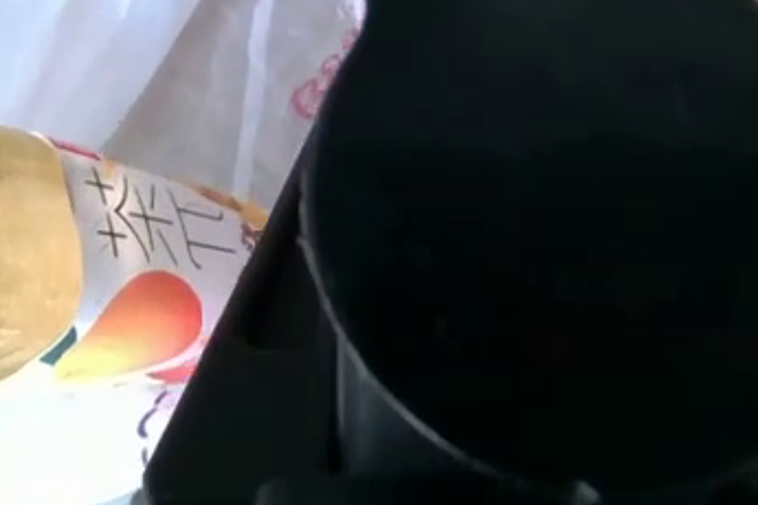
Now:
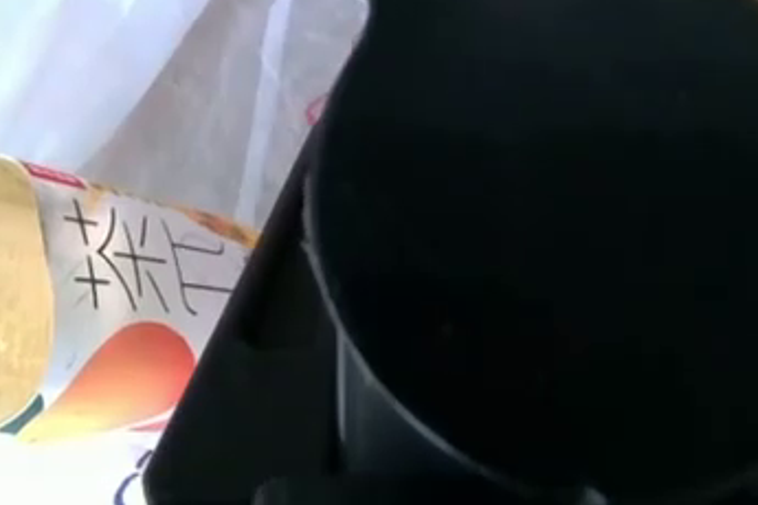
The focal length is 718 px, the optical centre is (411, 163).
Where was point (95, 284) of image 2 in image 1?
[114, 237]
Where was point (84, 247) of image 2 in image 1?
[103, 206]
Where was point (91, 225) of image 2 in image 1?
[108, 188]
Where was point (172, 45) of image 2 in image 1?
[167, 46]
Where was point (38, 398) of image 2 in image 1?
[72, 330]
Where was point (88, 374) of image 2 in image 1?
[113, 311]
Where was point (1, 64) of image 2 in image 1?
[11, 70]
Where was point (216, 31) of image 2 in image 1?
[206, 32]
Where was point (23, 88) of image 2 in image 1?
[32, 91]
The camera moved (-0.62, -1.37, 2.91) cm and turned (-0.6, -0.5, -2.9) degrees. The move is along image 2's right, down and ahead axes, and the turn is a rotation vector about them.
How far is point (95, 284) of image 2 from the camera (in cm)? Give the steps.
Same point in image 1: (114, 237)
Lens distortion: small
Corrected for the turn = (114, 237) rotated by (0.6, 0.5, 2.9) degrees = (118, 214)
Disparity in y = 214 − 284 = -70 px
Pixels from centre = 214 − 163 = 51 px
Depth = (focal length × move down − pixels from centre × move ahead) ÷ disparity = (718 × (-1.37) − 51 × 2.91) ÷ (-70) = (-983.66 − 148.41) ÷ (-70) = -1132.07 ÷ (-70) = 16.2 cm
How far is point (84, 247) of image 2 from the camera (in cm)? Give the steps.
Same point in image 1: (103, 206)
Lens distortion: small
Corrected for the turn = (103, 206) rotated by (0.6, 0.5, 2.9) degrees = (109, 183)
Disparity in y = 183 − 247 = -64 px
Pixels from centre = 183 − 163 = 20 px
Depth = (focal length × move down − pixels from centre × move ahead) ÷ disparity = (718 × (-1.37) − 20 × 2.91) ÷ (-64) = (-983.66 − 58.2) ÷ (-64) = -1041.86 ÷ (-64) = 16.3 cm
